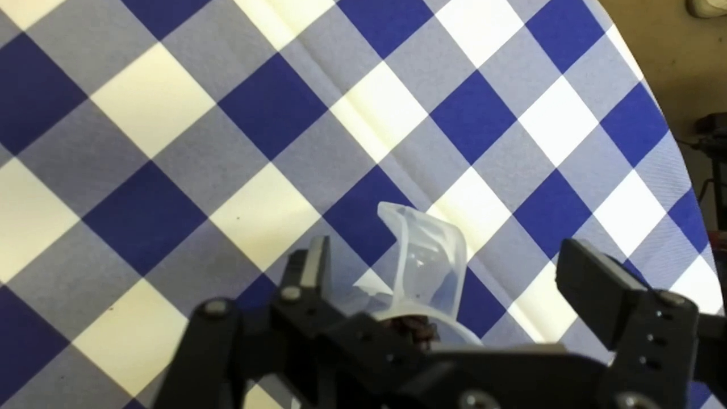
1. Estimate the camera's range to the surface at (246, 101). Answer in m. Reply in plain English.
Measured from the camera, the surface at (246, 101) is 0.224 m away.
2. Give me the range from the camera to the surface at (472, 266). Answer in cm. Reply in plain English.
Seen from the camera, the surface at (472, 266) lies at a depth of 25.3 cm.
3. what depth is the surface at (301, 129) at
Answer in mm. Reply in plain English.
Measured from the camera, the surface at (301, 129) is 231 mm away.
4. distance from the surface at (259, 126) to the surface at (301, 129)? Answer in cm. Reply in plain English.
The distance from the surface at (259, 126) to the surface at (301, 129) is 2.2 cm.
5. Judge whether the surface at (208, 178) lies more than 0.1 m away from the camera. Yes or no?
Yes.
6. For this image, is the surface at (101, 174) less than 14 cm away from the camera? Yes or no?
No.
